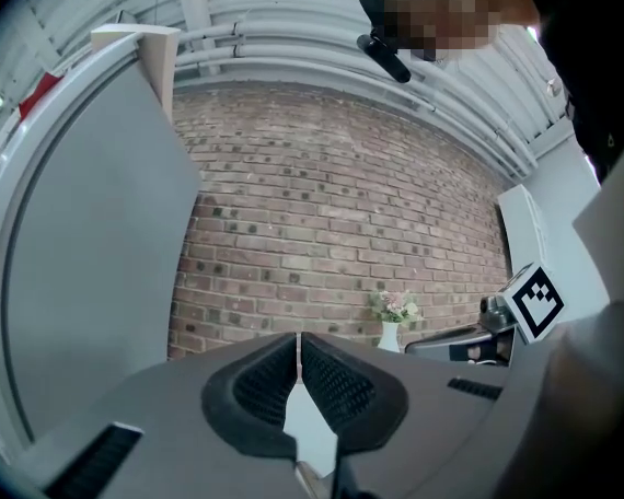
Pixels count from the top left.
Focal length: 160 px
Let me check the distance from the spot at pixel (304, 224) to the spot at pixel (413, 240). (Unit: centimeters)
56.4 cm

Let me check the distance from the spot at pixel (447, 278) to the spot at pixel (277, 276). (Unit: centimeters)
90.6 cm

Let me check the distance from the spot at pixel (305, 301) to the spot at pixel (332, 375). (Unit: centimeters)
57.2 cm

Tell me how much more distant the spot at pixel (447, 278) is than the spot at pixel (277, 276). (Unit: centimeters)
15.9 cm

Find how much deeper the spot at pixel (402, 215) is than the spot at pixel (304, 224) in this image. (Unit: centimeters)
11.5 cm

